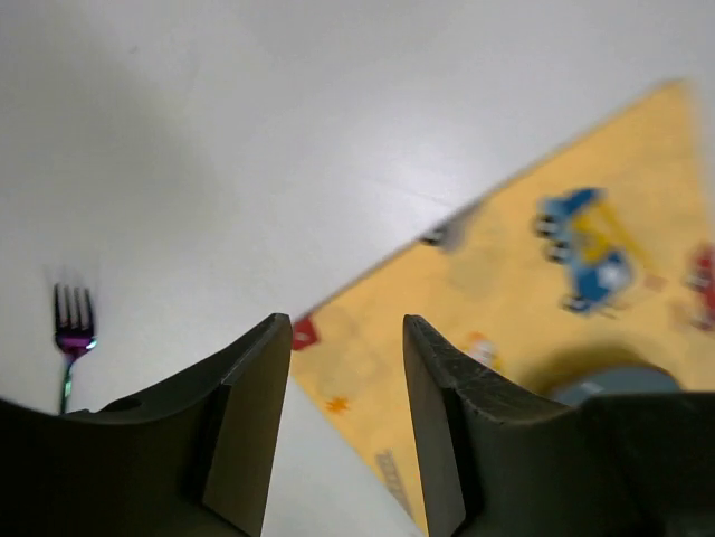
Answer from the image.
Input: I need the distance from the fingertips to the placemat located at [536, 301]. Tell me briefly.
Output: Estimated at 26.0 centimetres.
